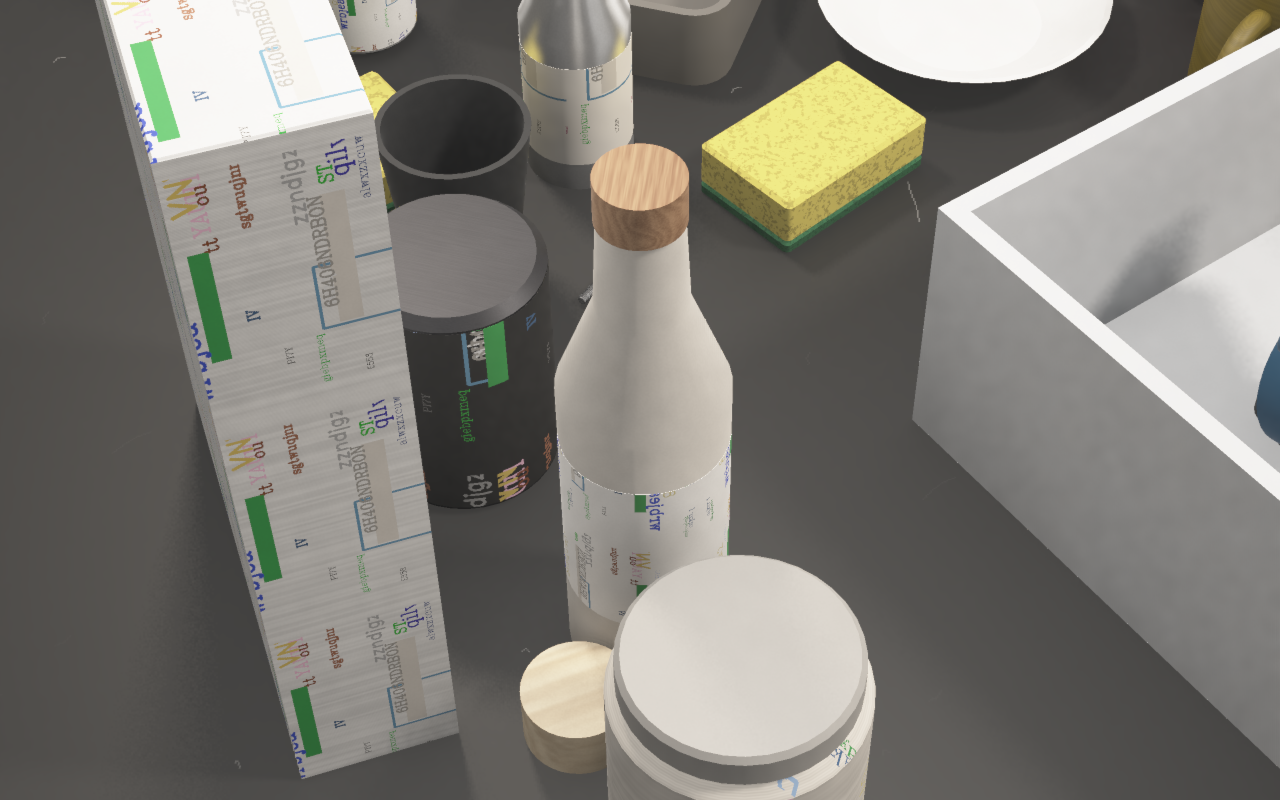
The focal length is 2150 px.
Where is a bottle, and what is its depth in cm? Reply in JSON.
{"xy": [640, 401], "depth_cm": 69.4}
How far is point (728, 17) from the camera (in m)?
1.017
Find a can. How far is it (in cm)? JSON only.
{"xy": [476, 346], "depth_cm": 79.1}
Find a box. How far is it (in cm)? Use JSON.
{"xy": [294, 353], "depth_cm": 62.4}
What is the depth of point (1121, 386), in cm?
75.5
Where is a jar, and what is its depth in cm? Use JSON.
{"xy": [738, 688], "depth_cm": 68.0}
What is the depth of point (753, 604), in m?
0.701
